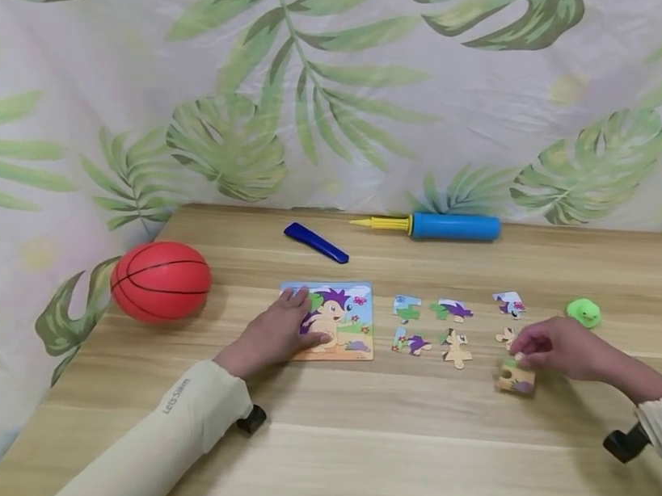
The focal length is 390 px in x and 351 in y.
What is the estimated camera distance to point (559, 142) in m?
0.592

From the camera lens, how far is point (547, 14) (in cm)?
45.0

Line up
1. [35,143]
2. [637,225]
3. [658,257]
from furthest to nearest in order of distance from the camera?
[637,225] > [658,257] > [35,143]

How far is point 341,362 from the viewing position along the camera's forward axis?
0.559 metres

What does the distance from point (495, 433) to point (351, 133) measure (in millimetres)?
523

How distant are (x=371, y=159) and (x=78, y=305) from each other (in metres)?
0.518

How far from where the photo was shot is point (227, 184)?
73.6 cm

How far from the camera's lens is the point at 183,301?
0.566 meters

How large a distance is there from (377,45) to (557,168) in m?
0.383

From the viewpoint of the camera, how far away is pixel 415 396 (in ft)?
1.692

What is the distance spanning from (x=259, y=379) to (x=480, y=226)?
46.4 cm

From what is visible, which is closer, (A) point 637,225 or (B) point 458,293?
(B) point 458,293

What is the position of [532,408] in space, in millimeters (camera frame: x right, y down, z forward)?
(261, 231, 493)

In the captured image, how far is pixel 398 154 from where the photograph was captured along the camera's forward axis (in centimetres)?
66.0

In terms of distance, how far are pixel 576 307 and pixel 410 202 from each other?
13.42 inches

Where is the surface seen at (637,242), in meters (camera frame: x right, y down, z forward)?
(0.569, -0.011, 0.678)

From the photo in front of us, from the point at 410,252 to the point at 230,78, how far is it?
1.371 feet

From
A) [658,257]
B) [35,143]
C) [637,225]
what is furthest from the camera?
[637,225]

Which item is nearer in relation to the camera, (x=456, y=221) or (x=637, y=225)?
(x=456, y=221)

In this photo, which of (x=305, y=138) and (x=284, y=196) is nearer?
(x=305, y=138)

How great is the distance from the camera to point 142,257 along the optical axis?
55.3 centimetres

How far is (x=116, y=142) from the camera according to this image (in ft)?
2.188

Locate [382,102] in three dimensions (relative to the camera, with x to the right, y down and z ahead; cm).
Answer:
(8.0, -24.8, 58.9)
